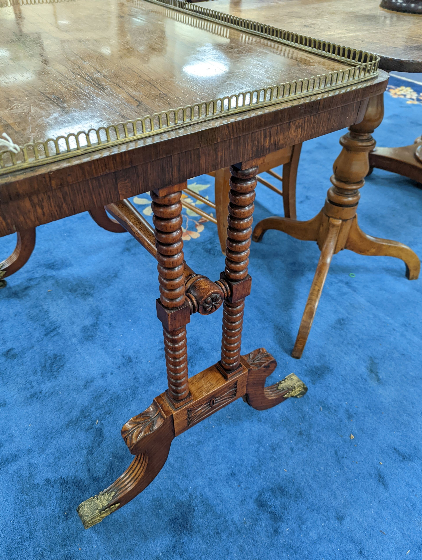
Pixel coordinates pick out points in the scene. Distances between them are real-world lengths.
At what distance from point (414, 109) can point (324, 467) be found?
111 inches

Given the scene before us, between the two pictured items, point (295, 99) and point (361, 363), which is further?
point (361, 363)

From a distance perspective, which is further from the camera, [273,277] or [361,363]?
[273,277]

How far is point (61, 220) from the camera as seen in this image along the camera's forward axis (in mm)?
1920

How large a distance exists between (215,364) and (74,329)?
1.84 ft

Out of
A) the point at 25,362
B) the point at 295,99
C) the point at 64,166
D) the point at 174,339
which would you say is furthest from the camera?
the point at 25,362

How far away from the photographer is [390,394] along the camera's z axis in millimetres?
1192

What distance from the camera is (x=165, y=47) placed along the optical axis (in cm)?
83

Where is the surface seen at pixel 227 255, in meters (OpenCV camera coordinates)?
(0.03, -0.05, 0.86)

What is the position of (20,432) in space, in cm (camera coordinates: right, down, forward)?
(-49, 39, 107)

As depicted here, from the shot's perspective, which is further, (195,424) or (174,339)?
(195,424)

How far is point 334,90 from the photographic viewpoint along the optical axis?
0.65 m

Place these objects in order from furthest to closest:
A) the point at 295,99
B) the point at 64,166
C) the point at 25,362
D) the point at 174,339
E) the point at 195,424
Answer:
the point at 25,362, the point at 195,424, the point at 174,339, the point at 295,99, the point at 64,166

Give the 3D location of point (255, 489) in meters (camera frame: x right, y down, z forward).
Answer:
(0.11, 0.50, 0.99)

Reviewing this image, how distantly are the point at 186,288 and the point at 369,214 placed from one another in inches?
55.2

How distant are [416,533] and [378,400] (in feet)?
1.12

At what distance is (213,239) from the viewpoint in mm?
1753

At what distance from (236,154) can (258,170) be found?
194mm

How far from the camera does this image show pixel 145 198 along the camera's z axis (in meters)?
2.01

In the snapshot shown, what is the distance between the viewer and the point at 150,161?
53cm

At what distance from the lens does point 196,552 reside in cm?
88

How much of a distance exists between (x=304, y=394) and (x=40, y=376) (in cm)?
77

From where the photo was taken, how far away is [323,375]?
1.24m
